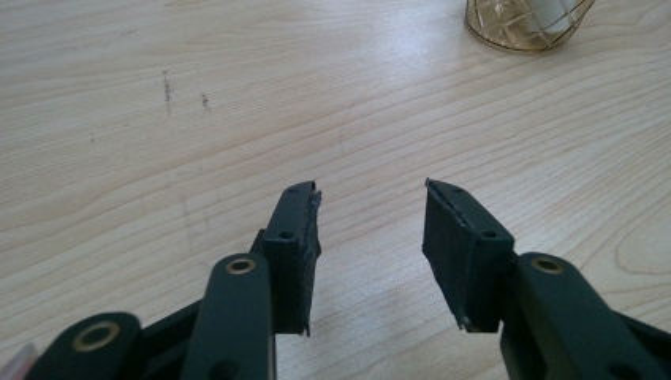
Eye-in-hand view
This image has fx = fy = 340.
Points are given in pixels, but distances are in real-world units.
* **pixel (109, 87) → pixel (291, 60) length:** 4.4 inches
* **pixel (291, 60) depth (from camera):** 8.6 inches
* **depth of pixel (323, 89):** 8.0 inches
